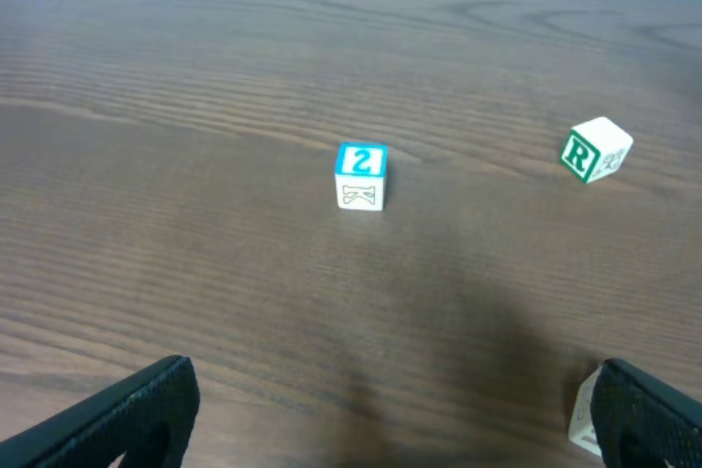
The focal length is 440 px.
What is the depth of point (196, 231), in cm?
26.5
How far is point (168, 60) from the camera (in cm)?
38.3
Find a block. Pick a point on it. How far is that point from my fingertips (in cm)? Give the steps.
Where the fingertips would meet: pixel (387, 381), depth: about 9.5 cm
Block: pixel (597, 147), depth: about 28.1 cm
Ahead = object depth - fingertip depth = 28.1 - 9.5 = 18.6 cm
Right of the fingertips: about 13.5 cm
Down from the fingertips: about -8.7 cm
Total distance = sqrt(ahead^2 + right^2 + down^2) = sqrt(18.6^2 + 13.5^2 + (-8.7)^2) = 24.6 cm
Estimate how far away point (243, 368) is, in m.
0.212
